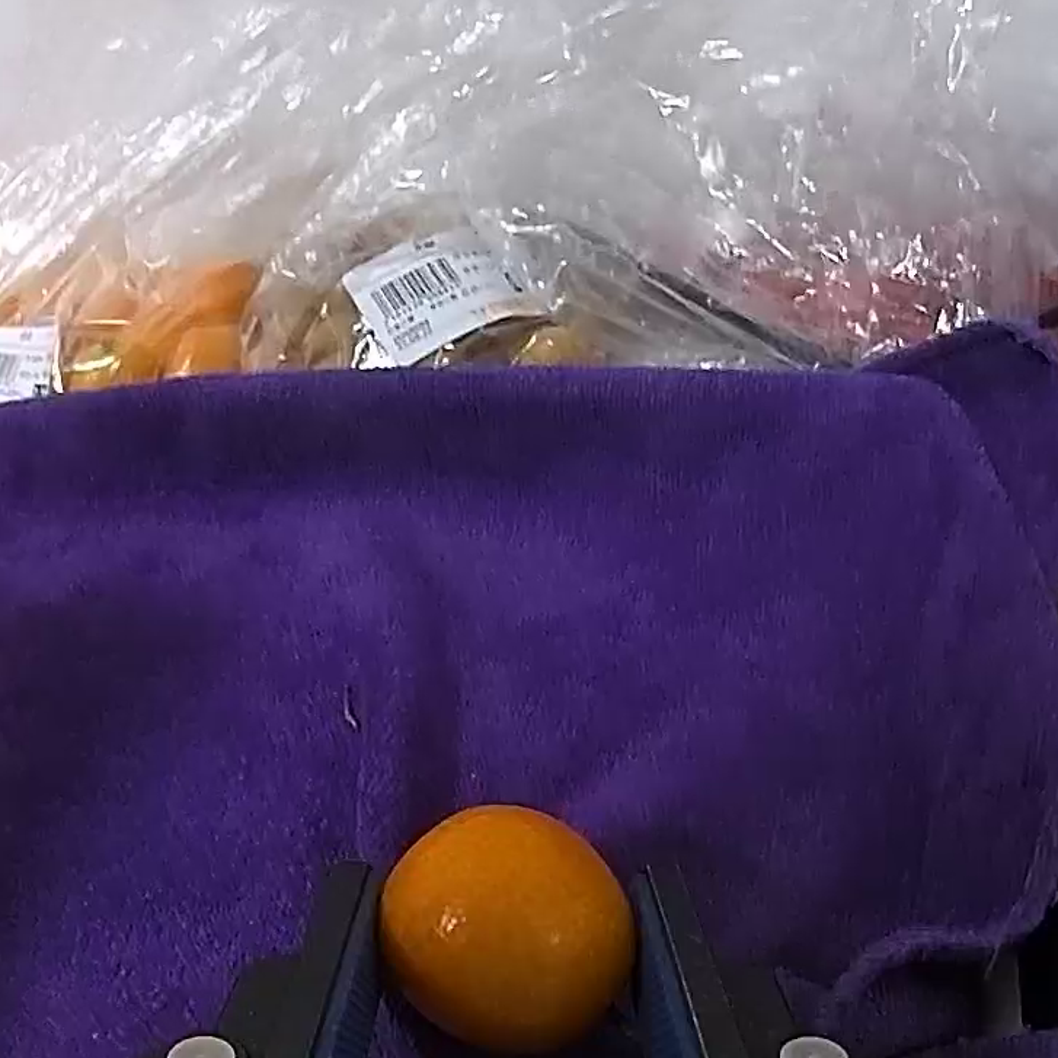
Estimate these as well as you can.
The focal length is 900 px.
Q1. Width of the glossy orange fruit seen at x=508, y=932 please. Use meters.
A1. 0.033 m

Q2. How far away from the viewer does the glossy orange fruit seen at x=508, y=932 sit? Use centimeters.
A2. 10.5 cm

